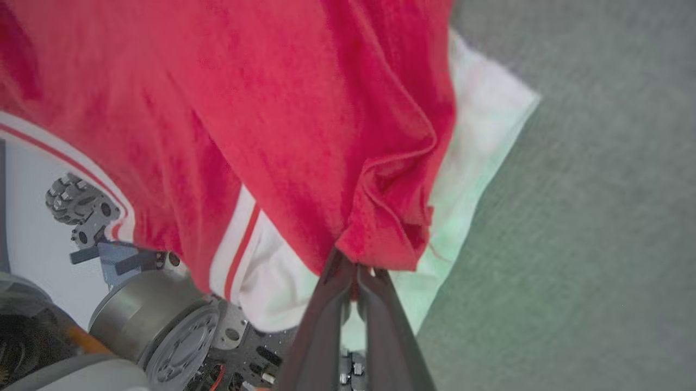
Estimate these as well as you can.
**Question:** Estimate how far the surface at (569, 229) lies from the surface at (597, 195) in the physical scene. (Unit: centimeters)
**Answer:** 1.4 cm.

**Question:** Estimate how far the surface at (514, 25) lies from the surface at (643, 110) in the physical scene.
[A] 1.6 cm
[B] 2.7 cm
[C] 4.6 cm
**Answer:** [C] 4.6 cm

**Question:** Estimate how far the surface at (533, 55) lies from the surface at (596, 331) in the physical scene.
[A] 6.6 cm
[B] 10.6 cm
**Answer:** [B] 10.6 cm

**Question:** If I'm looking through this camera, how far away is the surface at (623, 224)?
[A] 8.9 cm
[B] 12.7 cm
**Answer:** [A] 8.9 cm

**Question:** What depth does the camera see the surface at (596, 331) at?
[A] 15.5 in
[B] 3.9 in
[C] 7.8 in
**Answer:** [B] 3.9 in

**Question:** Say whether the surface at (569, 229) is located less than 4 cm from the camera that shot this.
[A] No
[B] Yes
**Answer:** [A] No

